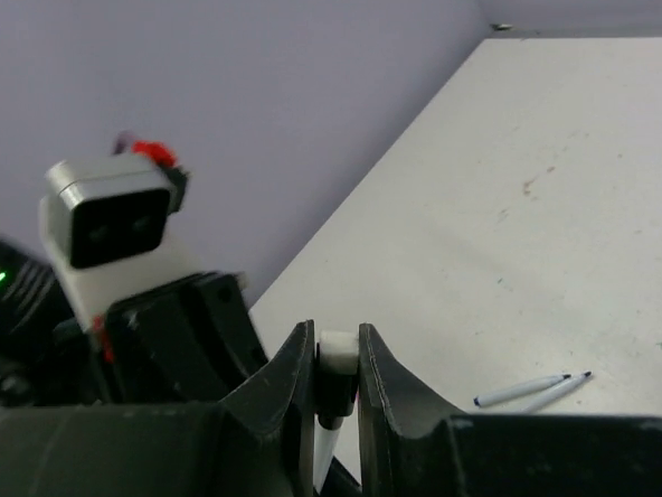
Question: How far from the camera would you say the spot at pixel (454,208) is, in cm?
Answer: Around 57.5 cm

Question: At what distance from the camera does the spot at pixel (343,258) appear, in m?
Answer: Around 0.674 m

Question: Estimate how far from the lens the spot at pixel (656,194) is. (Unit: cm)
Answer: Around 40.4 cm

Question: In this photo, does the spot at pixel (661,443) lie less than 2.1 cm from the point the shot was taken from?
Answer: No

